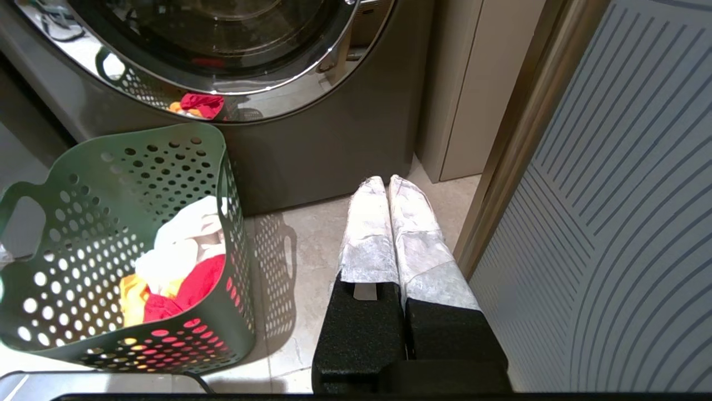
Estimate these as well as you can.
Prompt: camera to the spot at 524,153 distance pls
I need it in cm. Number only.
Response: 39.4

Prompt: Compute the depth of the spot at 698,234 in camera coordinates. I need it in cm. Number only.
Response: 24.2

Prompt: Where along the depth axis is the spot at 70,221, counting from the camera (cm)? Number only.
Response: 56.6

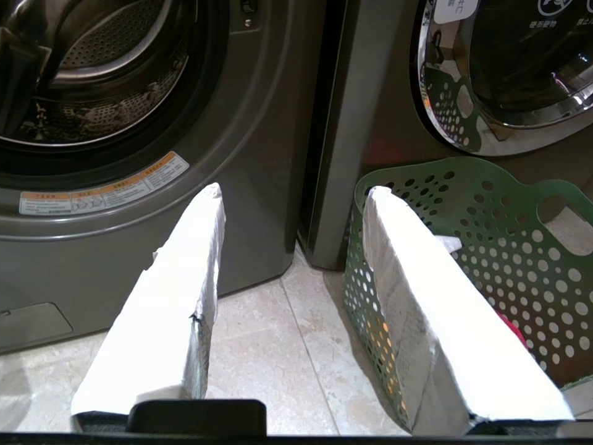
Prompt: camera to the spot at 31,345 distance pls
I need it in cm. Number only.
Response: 69.8

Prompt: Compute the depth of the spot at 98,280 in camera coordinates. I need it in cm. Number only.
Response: 62.8

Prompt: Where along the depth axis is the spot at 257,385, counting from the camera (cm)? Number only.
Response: 71.2

